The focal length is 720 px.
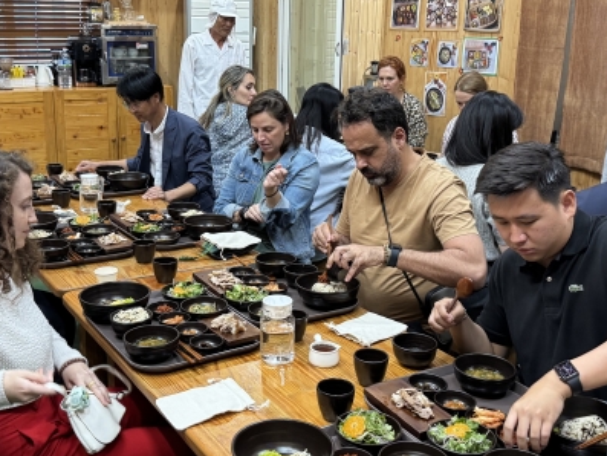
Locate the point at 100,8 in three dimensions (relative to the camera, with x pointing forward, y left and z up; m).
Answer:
(7.57, 2.17, 2.34)

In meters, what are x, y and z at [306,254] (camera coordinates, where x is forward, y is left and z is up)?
(3.26, -0.01, -0.12)

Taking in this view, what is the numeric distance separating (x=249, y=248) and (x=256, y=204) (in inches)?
14.6

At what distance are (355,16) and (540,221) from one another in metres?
6.46

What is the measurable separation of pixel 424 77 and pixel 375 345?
4425mm

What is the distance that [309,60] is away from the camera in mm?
8088

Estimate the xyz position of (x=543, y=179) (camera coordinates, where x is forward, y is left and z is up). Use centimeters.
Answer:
(177, -58, 12)

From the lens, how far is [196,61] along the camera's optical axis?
21.7 ft

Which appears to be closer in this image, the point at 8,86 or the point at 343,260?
the point at 343,260

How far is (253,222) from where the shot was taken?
327 centimetres

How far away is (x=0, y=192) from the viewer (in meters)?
1.82

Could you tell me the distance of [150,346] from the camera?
6.75ft

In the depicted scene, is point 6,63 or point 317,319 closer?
point 317,319

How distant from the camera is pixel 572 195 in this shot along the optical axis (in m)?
1.84

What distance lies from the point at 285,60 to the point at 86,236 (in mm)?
5555

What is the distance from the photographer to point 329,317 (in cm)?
236

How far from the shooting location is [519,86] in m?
5.46

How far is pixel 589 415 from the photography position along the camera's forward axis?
5.49 ft

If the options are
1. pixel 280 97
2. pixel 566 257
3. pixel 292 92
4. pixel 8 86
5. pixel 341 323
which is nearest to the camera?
pixel 566 257

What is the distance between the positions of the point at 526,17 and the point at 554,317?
12.9 feet

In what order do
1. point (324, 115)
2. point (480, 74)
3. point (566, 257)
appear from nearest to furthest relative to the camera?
point (566, 257) < point (324, 115) < point (480, 74)

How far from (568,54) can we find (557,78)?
184 millimetres

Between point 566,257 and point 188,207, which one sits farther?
point 188,207
